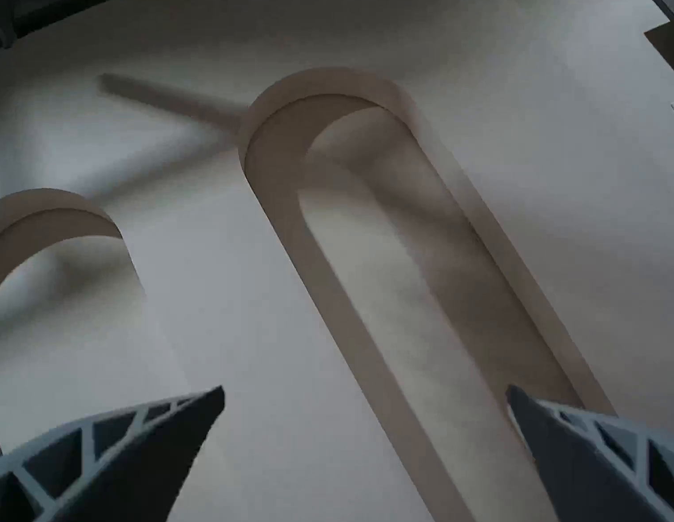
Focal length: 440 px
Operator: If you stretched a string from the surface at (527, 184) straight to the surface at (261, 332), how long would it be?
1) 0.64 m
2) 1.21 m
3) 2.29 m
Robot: 2
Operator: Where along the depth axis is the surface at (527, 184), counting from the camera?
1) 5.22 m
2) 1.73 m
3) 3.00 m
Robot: 2
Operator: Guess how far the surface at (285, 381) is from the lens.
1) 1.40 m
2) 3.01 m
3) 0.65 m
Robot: 1
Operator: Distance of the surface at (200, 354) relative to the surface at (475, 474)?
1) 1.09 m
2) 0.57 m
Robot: 1
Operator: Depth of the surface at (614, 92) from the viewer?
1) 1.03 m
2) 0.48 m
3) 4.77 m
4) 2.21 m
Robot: 4
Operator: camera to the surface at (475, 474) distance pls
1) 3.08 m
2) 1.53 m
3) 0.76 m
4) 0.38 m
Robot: 2
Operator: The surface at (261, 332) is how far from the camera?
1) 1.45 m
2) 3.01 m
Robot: 1
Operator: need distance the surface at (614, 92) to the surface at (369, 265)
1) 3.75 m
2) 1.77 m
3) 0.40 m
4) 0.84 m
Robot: 2
